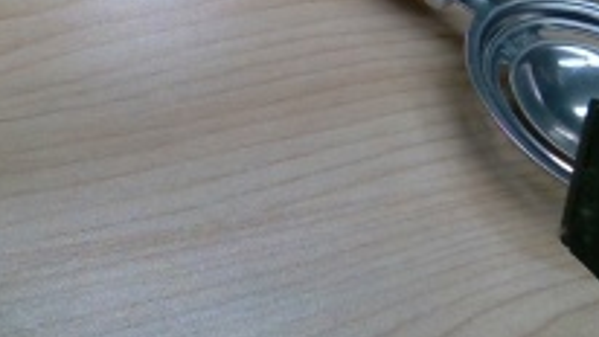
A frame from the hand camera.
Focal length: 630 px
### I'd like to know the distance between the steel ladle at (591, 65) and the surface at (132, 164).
Roughly 12.0 cm in a straight line.

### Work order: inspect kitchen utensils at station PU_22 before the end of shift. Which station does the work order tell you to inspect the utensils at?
The work order names station PU_22.

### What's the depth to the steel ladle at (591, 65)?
It's about 17.4 cm away.

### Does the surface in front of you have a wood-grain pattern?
Yes, it does.

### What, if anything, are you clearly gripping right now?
Nothing clearly gripped

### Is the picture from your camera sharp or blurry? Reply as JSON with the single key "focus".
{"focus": "blurry"}

